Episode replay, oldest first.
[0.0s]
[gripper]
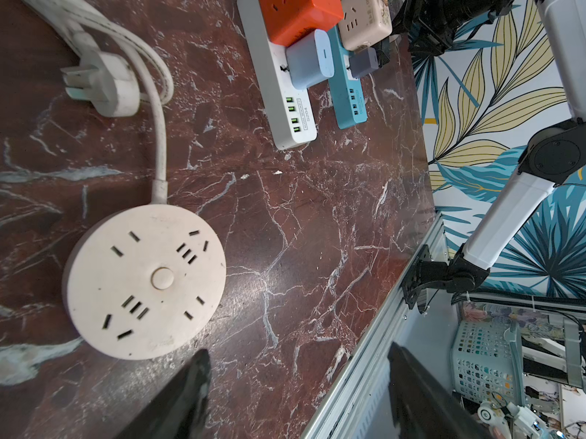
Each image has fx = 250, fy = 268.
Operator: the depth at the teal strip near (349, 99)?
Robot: 379 mm
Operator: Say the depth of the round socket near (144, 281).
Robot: 170 mm
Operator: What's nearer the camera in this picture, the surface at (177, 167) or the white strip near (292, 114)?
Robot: the surface at (177, 167)
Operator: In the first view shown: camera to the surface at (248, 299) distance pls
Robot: 263 mm
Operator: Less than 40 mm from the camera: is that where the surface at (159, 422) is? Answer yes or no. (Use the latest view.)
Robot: no
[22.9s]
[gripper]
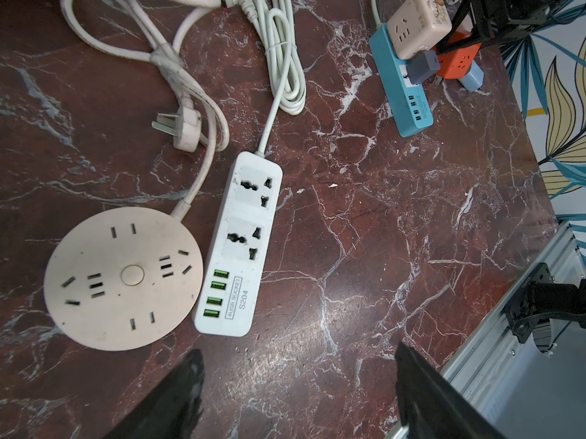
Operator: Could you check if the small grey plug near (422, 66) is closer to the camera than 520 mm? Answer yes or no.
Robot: yes
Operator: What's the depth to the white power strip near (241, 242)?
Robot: 230 mm
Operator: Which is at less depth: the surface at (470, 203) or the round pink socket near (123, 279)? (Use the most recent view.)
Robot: the round pink socket near (123, 279)
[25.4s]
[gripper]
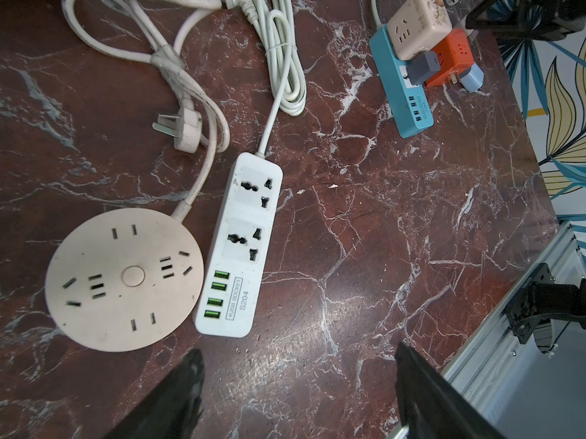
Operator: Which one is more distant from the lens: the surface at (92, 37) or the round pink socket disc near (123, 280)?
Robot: the surface at (92, 37)
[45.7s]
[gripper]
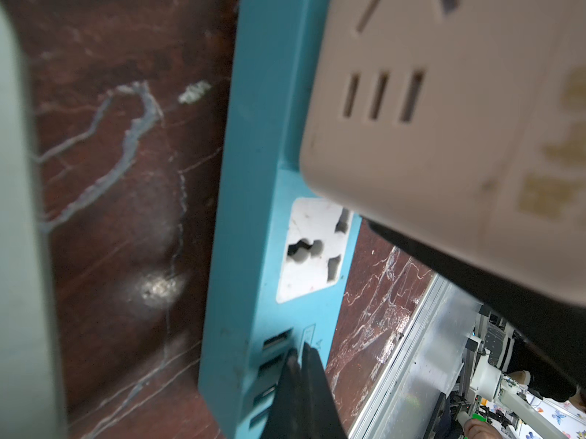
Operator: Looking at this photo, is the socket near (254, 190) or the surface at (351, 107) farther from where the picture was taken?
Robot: the socket near (254, 190)
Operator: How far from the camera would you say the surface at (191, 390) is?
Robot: 108 mm
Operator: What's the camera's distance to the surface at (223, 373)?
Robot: 92 mm
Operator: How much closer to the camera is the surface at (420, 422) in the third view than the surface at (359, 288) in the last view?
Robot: 114 mm
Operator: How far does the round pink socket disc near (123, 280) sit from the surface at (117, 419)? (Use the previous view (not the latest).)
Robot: 107 mm
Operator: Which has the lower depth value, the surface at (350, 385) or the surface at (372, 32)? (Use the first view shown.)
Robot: the surface at (372, 32)
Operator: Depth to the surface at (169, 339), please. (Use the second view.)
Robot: 221 mm
